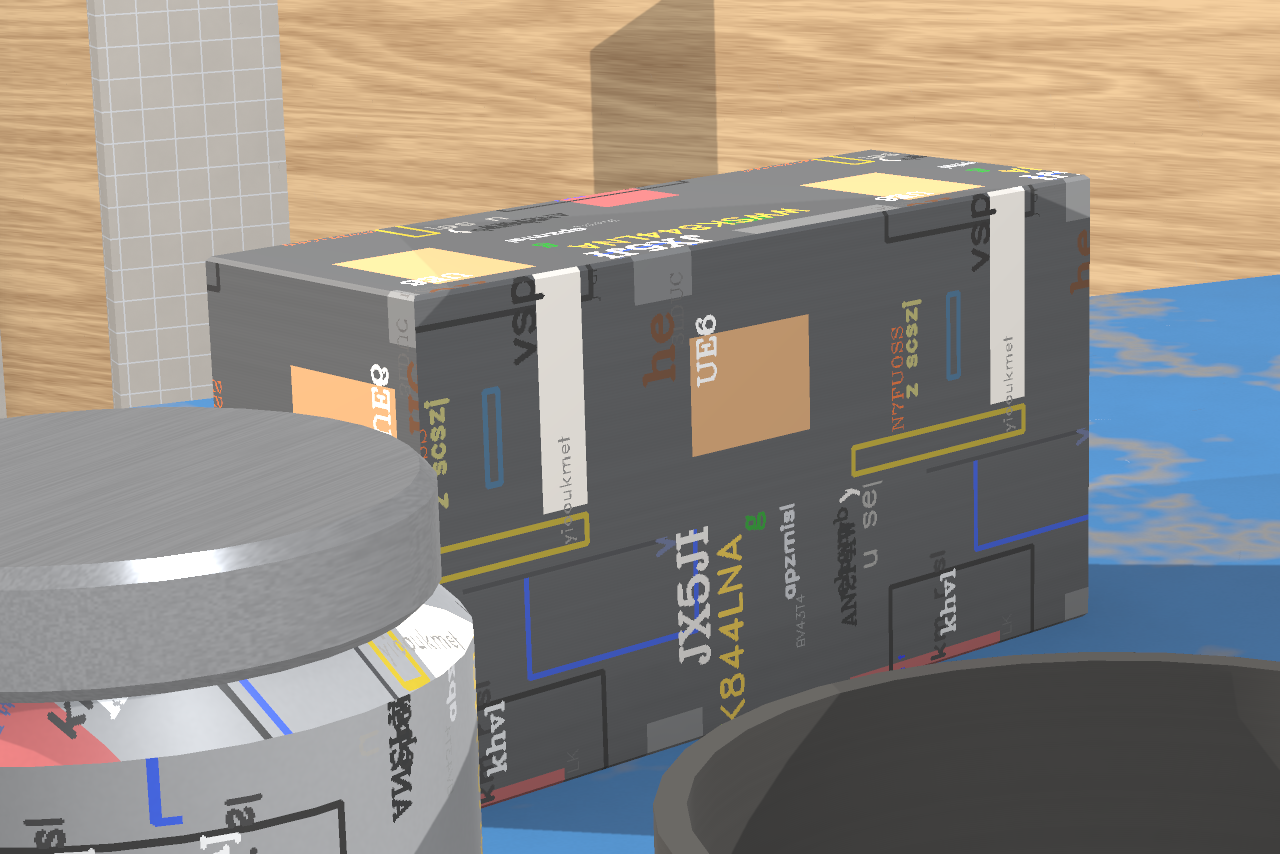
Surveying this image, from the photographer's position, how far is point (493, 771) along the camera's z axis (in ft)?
1.80

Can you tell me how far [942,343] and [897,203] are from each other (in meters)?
0.03

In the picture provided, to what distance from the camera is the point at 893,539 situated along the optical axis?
611 millimetres

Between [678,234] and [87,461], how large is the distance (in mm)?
222

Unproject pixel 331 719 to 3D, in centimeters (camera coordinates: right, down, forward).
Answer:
(-3.3, 3.1, 33.6)

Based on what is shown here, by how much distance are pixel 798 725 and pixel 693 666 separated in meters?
0.28

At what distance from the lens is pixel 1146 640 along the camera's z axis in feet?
2.09

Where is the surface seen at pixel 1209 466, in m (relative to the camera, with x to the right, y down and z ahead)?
(0.142, 0.010, 0.779)

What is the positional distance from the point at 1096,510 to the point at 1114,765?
42.6 cm

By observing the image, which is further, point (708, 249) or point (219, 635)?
point (708, 249)

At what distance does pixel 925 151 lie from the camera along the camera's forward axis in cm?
388.8

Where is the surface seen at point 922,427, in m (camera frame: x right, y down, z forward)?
(0.055, 0.000, 0.612)

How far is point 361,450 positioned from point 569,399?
0.18 metres

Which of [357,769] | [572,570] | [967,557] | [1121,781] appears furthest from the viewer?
[967,557]

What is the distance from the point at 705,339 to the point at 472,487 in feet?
0.19

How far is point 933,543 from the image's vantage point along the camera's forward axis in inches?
24.37

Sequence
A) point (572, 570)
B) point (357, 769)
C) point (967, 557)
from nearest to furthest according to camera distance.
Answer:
point (357, 769), point (572, 570), point (967, 557)

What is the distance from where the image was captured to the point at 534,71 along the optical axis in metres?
4.18

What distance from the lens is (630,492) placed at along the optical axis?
562mm

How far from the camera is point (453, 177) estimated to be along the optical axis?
4.29m

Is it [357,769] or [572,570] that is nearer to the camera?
[357,769]

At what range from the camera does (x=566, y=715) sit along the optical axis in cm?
56.0
